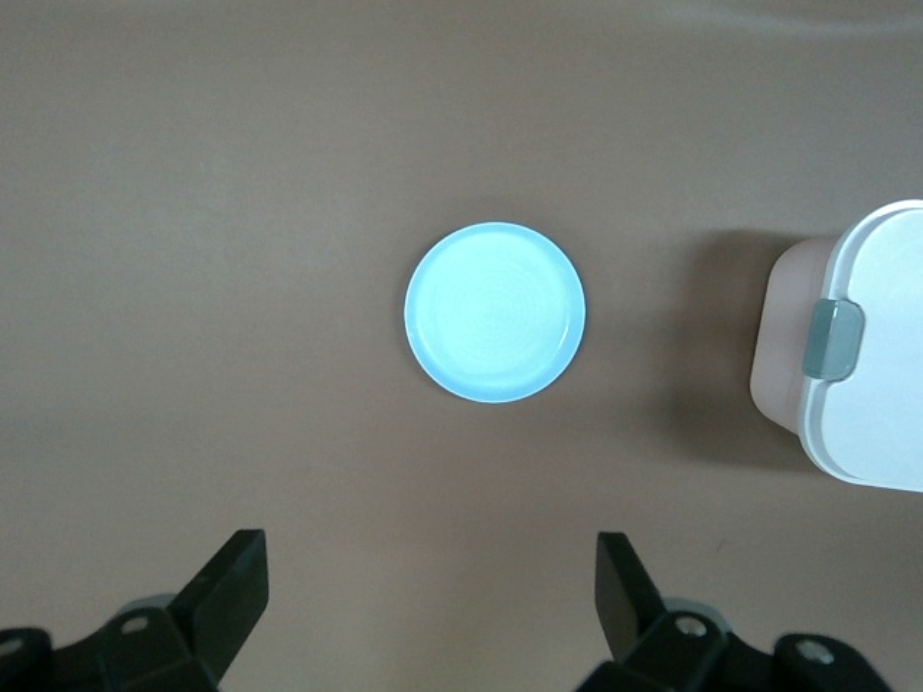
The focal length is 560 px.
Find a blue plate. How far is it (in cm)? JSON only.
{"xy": [493, 312], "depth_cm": 58.9}
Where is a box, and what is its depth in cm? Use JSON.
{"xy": [866, 418], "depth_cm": 45.9}
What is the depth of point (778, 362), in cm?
53.6
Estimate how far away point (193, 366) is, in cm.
59.4
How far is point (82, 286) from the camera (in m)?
0.579
